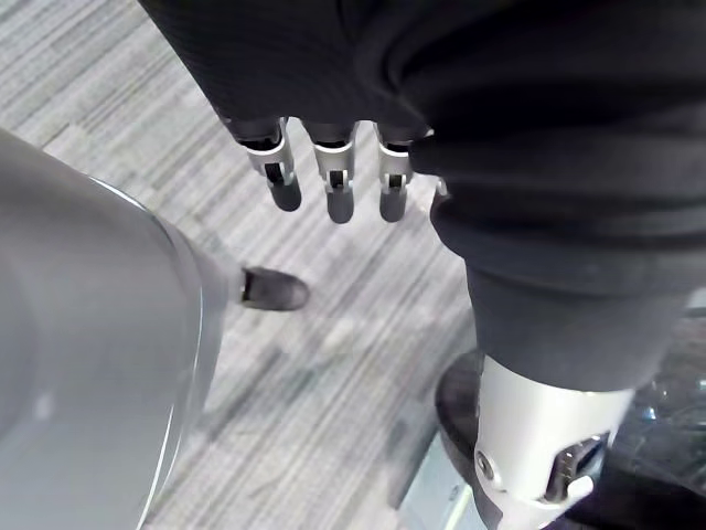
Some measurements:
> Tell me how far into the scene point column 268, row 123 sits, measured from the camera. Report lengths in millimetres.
Around 113 mm.
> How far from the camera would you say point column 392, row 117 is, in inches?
Maybe 3.5 in.
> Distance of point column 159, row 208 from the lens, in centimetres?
Its depth is about 50.5 cm.
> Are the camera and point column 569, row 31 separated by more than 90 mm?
no
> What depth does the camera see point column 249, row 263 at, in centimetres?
Maybe 55.1 cm.
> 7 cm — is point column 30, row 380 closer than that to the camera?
no
